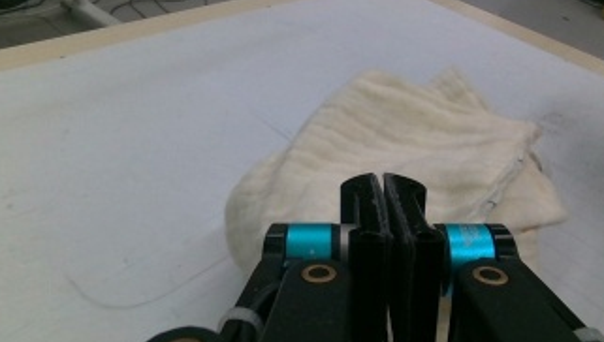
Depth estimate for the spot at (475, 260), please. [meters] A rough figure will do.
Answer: 0.07
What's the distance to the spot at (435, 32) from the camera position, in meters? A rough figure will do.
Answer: 0.43
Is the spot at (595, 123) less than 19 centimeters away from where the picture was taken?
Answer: No
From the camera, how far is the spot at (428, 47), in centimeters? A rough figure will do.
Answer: 40
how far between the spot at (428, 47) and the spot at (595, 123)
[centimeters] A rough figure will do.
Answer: 17
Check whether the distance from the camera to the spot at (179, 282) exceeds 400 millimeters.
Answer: No
